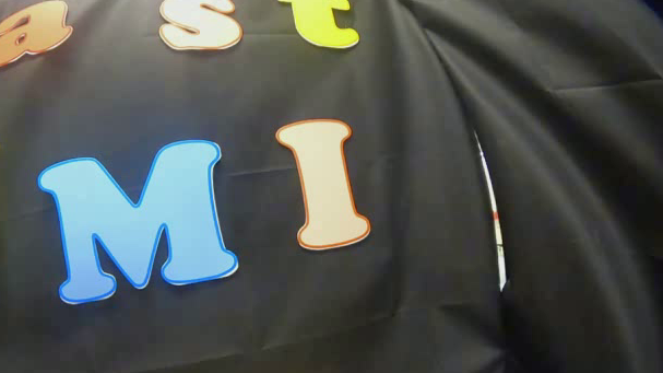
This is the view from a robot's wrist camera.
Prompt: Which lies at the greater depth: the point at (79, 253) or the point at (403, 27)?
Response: the point at (403, 27)

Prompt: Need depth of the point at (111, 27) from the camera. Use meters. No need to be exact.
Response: 0.57 m

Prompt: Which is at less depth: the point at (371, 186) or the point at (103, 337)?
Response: the point at (103, 337)

